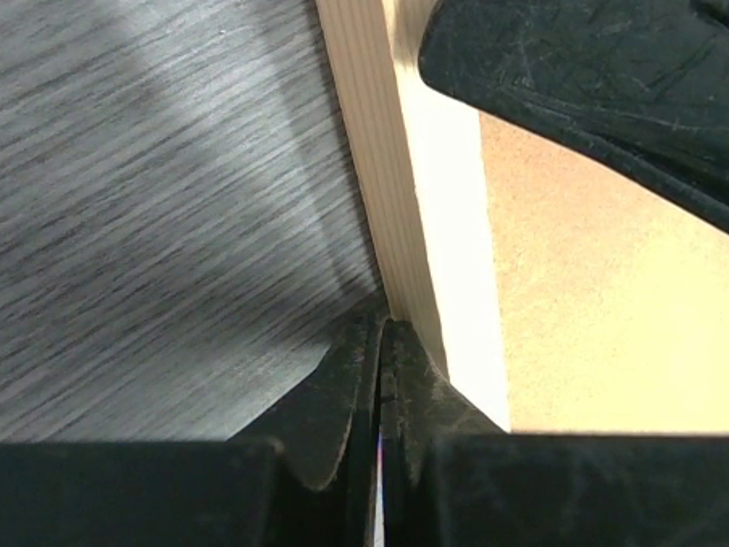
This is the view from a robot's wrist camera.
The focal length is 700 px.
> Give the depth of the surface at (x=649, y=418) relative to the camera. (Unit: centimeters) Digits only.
24.7
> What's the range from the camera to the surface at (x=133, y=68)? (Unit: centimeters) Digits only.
9.8
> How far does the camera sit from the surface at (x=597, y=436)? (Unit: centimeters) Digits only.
3.3
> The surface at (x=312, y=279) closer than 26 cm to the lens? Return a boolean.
True
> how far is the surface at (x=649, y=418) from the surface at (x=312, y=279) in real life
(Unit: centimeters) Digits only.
16.5
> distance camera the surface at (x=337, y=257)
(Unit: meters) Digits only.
0.137
